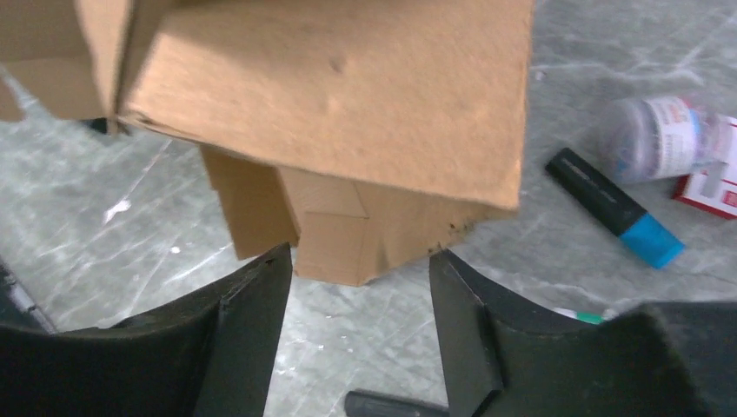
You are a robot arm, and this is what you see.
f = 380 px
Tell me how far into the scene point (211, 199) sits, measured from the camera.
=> It's about 14.0 in away.
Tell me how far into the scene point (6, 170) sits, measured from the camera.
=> It's about 16.3 in away.
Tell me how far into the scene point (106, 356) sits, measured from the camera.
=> It's about 1.8 in away.
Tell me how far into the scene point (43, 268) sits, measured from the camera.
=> It's about 14.8 in away.
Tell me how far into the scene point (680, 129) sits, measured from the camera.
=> It's about 9.2 in away.
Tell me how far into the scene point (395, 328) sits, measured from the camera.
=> It's about 11.7 in away.
